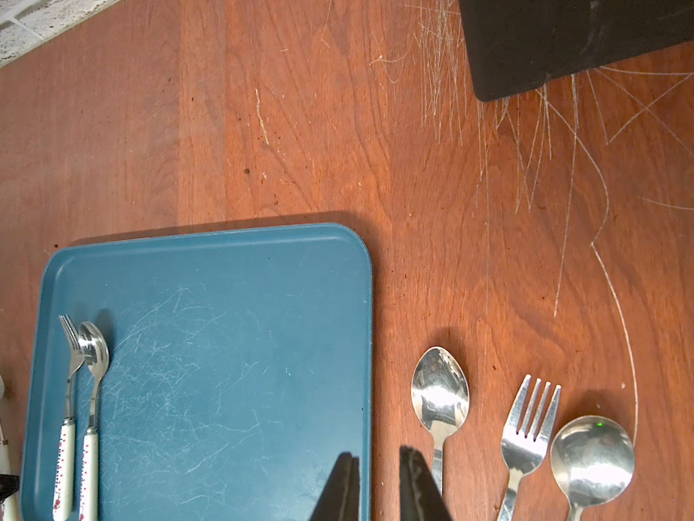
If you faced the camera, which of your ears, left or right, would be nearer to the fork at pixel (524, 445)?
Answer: left
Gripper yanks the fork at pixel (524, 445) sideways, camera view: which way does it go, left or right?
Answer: left
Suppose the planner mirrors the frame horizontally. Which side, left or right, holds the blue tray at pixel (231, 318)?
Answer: right
